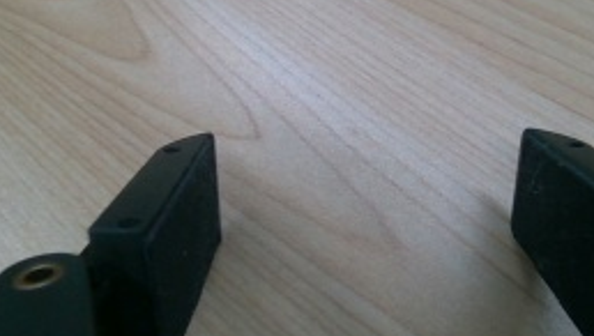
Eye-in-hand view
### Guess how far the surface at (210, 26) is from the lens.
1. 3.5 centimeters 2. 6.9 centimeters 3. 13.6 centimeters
3

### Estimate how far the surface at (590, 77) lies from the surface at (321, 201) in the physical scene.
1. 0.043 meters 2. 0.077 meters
2

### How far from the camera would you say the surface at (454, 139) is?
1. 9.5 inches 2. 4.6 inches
2

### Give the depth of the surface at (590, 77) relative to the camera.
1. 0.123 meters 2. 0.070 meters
1

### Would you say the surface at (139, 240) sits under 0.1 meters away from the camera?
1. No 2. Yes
2

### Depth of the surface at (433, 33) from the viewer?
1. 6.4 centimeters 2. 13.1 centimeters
2

